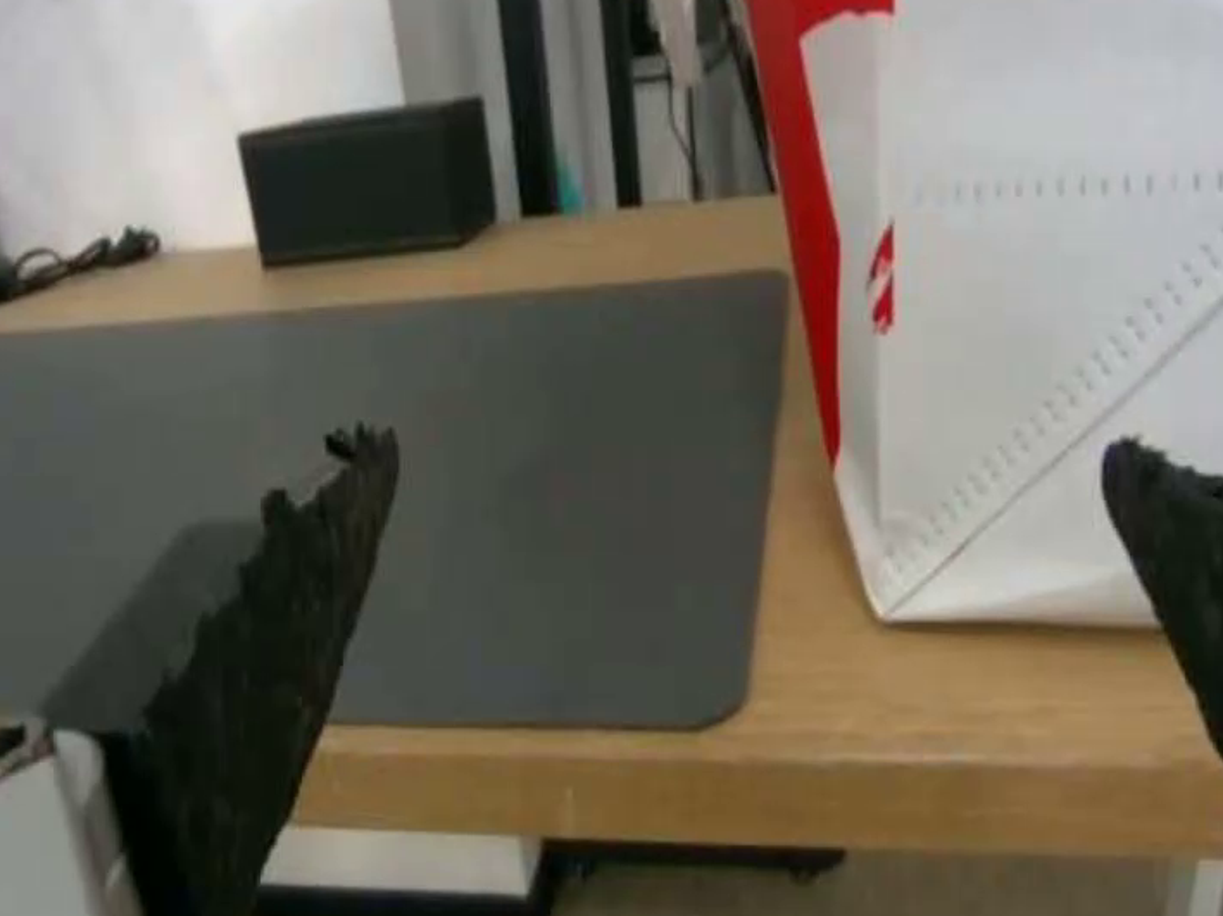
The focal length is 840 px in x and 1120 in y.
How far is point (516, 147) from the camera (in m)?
1.021
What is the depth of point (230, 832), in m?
0.084
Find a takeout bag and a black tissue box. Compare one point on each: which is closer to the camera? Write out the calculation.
Takeout bag: at (1137, 111), depth ≈ 20.2 cm
Black tissue box: at (383, 180), depth ≈ 78.0 cm
Compare the depths: 20.2 < 78.0
Answer: takeout bag
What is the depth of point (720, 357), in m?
0.474
